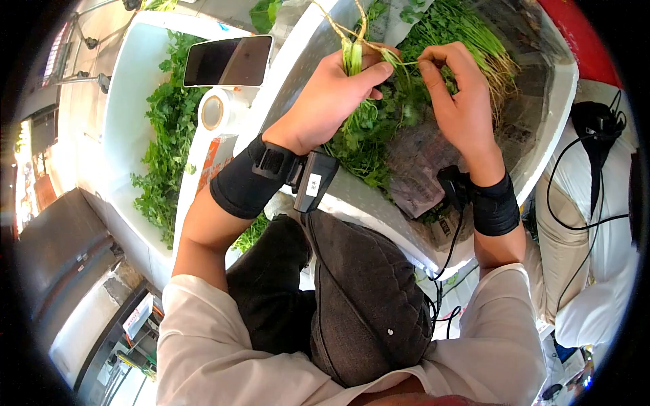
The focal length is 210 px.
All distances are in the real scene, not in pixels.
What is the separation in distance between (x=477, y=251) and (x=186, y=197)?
0.517m

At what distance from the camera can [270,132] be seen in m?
0.206

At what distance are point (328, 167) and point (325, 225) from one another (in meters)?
0.106

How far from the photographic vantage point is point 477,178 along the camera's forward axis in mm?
210

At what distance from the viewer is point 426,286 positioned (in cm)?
78.1

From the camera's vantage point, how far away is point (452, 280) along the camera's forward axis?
70.9 centimetres

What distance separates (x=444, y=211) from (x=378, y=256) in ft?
0.939

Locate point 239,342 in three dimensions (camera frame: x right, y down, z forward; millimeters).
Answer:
(-99, 159, 177)

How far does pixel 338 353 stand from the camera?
15.7 centimetres

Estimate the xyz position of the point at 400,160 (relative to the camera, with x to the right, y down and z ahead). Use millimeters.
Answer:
(144, -80, 394)

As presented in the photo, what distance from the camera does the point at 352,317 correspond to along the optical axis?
6.65 inches

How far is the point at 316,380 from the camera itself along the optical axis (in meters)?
0.132

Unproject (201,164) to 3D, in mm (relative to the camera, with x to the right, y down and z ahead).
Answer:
(-213, -62, 298)

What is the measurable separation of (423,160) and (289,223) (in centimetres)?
35.9

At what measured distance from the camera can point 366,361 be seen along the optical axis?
0.146 metres

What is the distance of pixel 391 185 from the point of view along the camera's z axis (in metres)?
0.426
